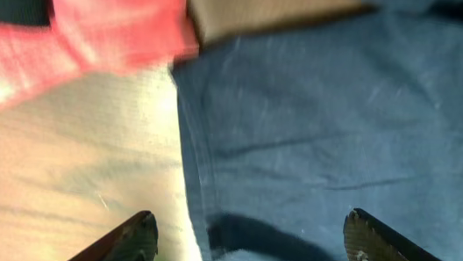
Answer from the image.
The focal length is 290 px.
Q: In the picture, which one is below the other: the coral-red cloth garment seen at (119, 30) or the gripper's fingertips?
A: The gripper's fingertips.
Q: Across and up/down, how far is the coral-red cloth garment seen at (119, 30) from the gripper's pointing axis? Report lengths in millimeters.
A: 74 millimeters left and 49 millimeters up.
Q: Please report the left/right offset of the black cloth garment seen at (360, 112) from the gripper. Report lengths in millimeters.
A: 79 millimeters right.
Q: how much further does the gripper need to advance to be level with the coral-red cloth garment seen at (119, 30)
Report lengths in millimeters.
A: 97 millimeters.
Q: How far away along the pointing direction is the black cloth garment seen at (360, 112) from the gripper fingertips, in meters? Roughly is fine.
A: 0.12 meters.
